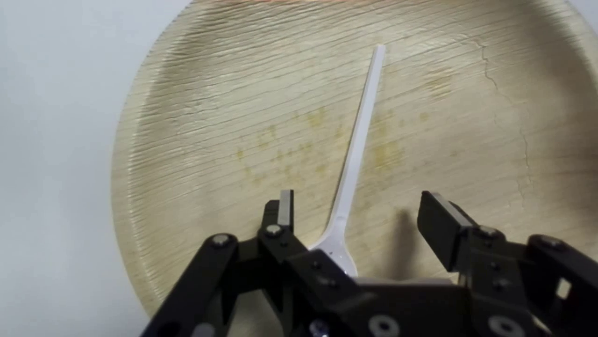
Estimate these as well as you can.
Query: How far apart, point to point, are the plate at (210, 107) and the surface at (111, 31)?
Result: 0.068 metres
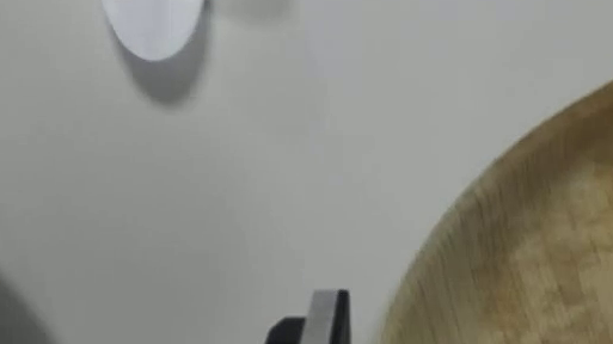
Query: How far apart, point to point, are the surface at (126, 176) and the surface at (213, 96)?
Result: 0.044 metres
